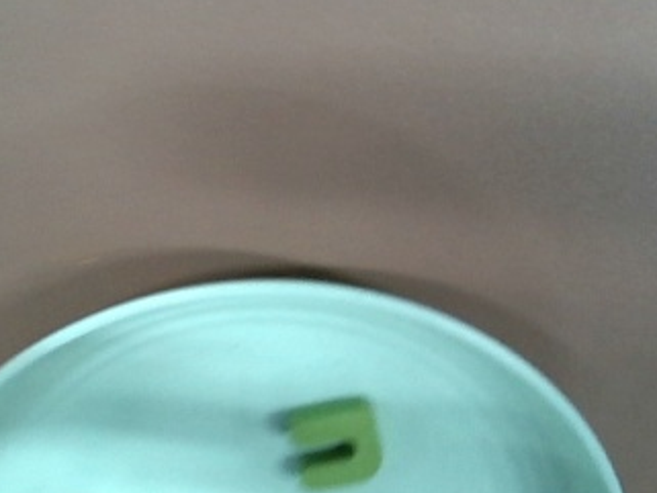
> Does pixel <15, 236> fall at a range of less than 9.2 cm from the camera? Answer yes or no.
No
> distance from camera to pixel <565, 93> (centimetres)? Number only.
19.7
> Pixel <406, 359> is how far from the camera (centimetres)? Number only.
20.9
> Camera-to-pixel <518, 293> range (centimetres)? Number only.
21.5
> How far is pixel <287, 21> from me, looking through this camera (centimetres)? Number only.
18.6
